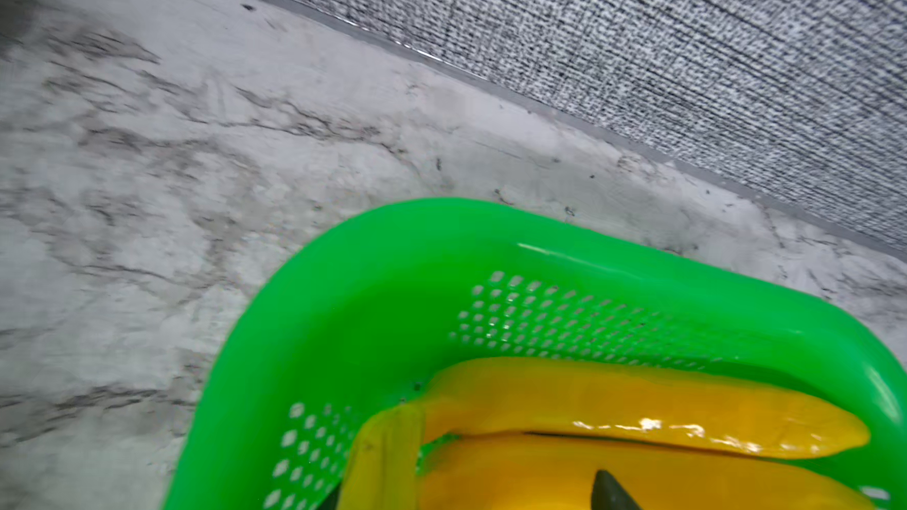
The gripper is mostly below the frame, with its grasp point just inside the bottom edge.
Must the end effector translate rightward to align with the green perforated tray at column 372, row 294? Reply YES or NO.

NO

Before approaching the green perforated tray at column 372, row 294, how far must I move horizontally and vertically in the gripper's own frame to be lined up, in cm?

3.4 centimeters left and 4.2 centimeters up

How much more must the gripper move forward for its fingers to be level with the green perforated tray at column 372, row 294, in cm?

roughly 3.3 centimeters

